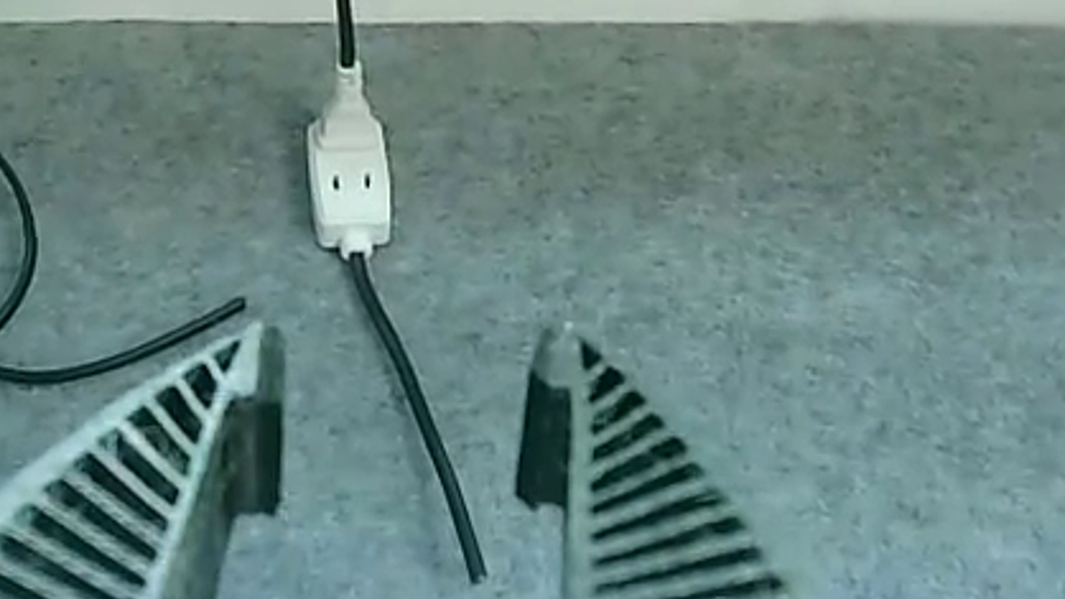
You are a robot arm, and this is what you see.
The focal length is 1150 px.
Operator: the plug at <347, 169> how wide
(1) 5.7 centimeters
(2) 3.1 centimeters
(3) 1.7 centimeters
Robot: 2
